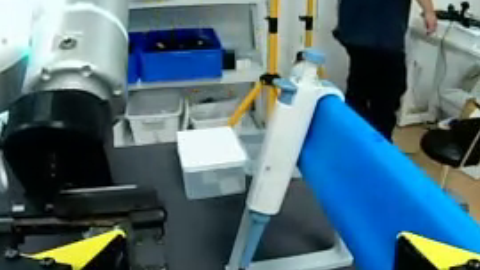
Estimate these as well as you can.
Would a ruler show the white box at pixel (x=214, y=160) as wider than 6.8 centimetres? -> yes
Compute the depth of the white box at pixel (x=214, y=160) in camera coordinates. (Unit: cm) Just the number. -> 59.2
